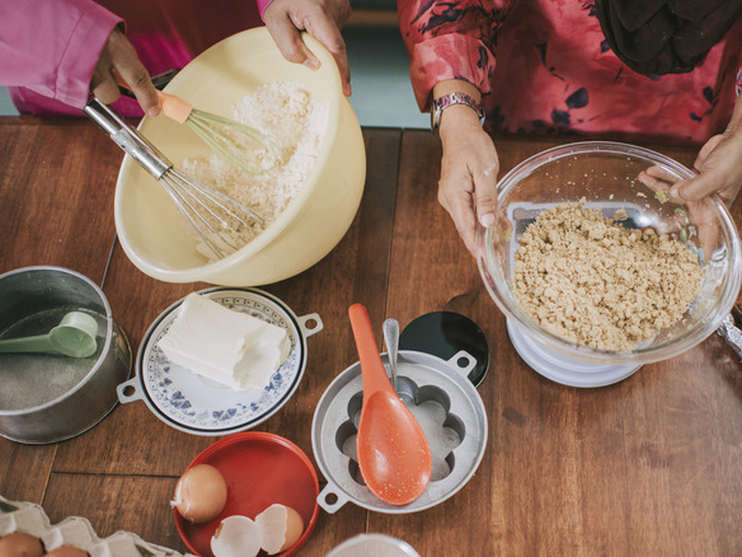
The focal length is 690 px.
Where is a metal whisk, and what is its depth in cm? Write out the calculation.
Pixel: (183, 188)
Edge pixels: (87, 103), (248, 242)
Apparent size = √((248 - 87)² + (242 - 103)²) = 213 px
Actual size ≈ 21.7 cm
Distance = focal length × actual size / apparent size = 690 × 21.7 / 213 = 70.3 cm
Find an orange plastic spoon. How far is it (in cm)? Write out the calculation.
Pixel: (386, 426)
Edge pixels: (356, 304), (404, 502)
Apparent size = √((404 - 356)² + (502 - 304)²) = 204 px
Actual size ≈ 19.3 cm
Distance = focal length × actual size / apparent size = 690 × 19.3 / 204 = 65.3 cm
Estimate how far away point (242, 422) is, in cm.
67.0
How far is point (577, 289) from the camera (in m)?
0.692
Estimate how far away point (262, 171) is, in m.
0.743
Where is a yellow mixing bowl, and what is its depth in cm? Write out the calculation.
Pixel: (303, 213)
Edge pixels: (158, 279), (333, 60)
Apparent size = √((333 - 158)² + (279 - 60)²) = 280 px
Actual size ≈ 28.4 cm
Distance = focal length × actual size / apparent size = 690 × 28.4 / 280 = 70.0 cm
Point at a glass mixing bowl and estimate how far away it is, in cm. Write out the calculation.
Pixel: (643, 209)
Edge pixels: (498, 214), (740, 288)
Apparent size = √((740 - 498)² + (288 - 214)²) = 253 px
Actual size ≈ 27.1 cm
Distance = focal length × actual size / apparent size = 690 × 27.1 / 253 = 73.9 cm
